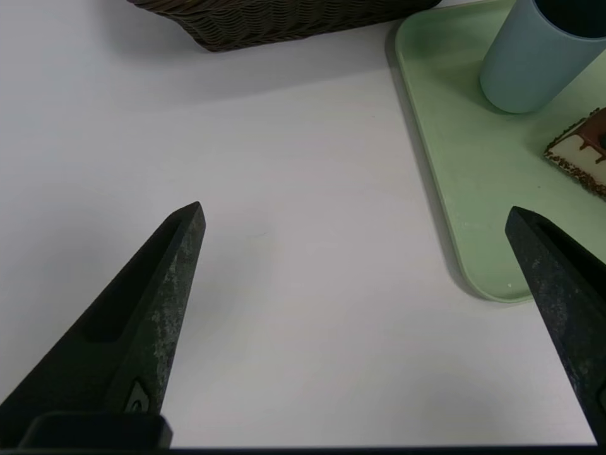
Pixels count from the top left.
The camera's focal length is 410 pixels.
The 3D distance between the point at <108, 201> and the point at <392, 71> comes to 0.271 meters.
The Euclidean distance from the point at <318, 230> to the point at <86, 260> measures 0.186 meters.
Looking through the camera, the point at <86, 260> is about 0.331 meters away.
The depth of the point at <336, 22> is 0.361 meters.
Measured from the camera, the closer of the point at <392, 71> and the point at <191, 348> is the point at <191, 348>.
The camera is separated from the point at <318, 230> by 0.329 meters.
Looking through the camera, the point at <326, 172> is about 0.342 meters away.
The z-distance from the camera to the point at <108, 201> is 0.343 meters.
